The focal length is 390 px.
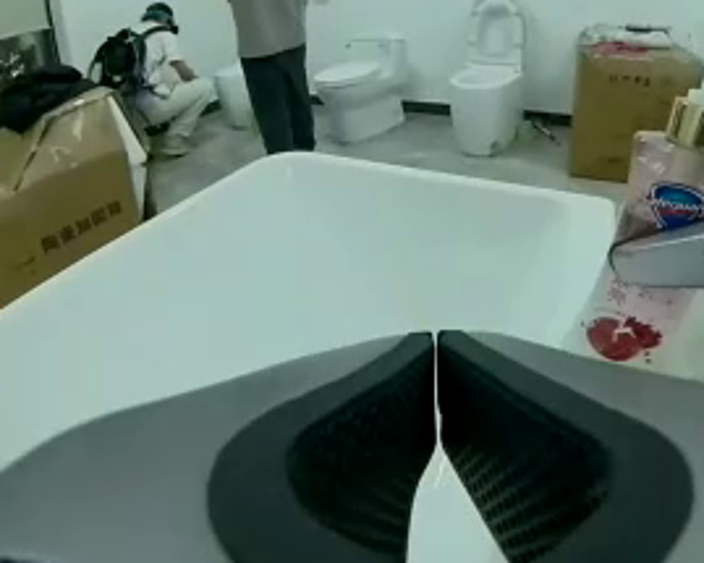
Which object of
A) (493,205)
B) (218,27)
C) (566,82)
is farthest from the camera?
(218,27)

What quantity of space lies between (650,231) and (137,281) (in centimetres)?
72.8

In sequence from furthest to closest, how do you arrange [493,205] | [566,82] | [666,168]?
[566,82]
[493,205]
[666,168]

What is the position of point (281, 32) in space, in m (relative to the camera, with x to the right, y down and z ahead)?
(-0.331, -0.999, 1.417)

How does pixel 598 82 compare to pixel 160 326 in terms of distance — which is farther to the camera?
pixel 598 82

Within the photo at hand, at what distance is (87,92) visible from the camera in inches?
52.09

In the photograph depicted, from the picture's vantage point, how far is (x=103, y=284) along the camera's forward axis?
2.080 feet

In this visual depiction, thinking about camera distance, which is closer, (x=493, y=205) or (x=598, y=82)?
(x=493, y=205)

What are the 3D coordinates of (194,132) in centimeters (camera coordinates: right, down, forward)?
(-120.2, -103.9, 275.1)

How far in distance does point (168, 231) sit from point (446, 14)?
2347 millimetres

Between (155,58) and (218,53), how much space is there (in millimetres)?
1047

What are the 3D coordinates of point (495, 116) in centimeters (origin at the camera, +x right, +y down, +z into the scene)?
(75.8, -84.8, 185.4)

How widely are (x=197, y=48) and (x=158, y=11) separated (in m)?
0.660

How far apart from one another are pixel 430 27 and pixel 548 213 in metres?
2.264

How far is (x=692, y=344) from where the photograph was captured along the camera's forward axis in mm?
909

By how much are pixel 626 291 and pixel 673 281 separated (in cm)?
3.8

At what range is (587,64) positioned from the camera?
53.72 inches

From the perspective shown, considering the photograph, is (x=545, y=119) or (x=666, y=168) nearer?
(x=666, y=168)

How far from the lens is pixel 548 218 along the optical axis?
2.005 feet

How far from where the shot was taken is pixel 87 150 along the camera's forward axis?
132.1 centimetres

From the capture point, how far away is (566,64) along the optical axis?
193.6 cm

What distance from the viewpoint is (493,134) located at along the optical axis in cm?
192.0

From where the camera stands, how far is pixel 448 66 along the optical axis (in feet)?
7.685
